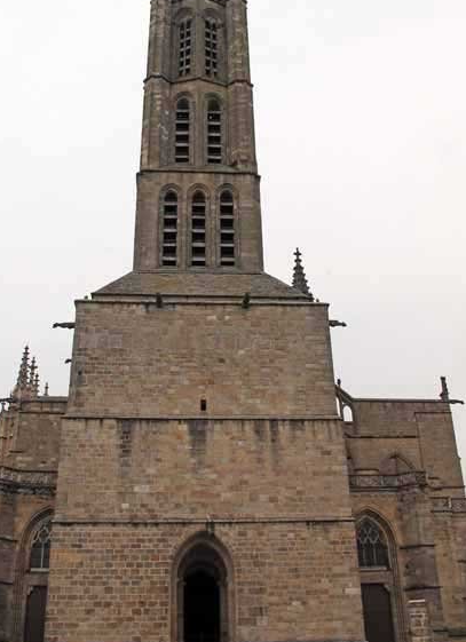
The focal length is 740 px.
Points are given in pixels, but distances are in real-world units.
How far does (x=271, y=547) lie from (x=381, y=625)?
7518mm

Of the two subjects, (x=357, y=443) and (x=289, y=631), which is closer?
(x=289, y=631)

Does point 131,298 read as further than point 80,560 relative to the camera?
Yes

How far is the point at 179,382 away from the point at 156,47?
15180 mm

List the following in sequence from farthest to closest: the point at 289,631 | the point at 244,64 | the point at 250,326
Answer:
the point at 244,64 → the point at 250,326 → the point at 289,631

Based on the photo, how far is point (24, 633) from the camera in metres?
23.7

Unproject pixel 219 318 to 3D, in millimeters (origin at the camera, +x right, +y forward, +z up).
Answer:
(-419, 22496, 76)

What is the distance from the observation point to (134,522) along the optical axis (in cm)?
1941

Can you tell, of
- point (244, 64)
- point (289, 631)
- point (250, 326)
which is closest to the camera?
point (289, 631)

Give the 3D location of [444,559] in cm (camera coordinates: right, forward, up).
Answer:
(780, 2785, -876)

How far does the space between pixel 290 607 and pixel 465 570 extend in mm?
11438

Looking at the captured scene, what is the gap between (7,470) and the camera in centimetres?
2535

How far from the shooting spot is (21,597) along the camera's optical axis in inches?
944

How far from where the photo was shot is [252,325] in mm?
22521

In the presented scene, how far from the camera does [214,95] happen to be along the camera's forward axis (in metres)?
28.7

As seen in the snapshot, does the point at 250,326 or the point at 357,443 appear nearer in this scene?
the point at 250,326

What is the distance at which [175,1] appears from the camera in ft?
103

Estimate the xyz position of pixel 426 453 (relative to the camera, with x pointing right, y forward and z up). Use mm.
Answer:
(8045, 31243, -5510)

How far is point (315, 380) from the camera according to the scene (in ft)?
71.4

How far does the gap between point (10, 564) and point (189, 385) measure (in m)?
8.92

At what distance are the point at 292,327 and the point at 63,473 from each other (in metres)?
7.90

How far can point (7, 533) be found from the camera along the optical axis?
2442 centimetres

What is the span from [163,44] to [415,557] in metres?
21.4
